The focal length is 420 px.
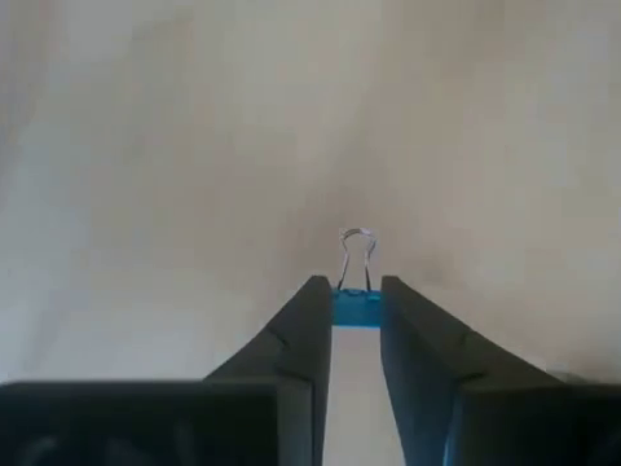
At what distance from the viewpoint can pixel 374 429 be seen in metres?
0.154

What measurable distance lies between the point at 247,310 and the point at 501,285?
0.303ft

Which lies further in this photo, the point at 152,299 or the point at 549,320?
the point at 549,320

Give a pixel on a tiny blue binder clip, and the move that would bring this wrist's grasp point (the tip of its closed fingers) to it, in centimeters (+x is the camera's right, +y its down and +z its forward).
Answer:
[356,308], offset (-0.2, -0.1, -1.0)

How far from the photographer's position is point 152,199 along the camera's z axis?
12.7 centimetres

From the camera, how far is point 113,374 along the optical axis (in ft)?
0.439

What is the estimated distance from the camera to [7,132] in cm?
11.8

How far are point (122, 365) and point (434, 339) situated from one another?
10.5cm

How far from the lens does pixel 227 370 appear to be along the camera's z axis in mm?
62

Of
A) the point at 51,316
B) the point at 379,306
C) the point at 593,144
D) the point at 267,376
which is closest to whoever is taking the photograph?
the point at 267,376

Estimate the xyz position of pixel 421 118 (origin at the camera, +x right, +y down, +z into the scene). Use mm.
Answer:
(37, -38, 138)

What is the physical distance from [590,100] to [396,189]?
79mm

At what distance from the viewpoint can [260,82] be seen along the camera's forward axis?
0.127 meters

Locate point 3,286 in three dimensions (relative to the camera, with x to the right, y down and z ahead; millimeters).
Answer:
(-91, 16, 124)

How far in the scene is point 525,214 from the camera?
150mm

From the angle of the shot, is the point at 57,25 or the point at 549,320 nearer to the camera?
the point at 57,25

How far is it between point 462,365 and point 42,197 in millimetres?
121

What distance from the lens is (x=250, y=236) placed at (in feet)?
0.441
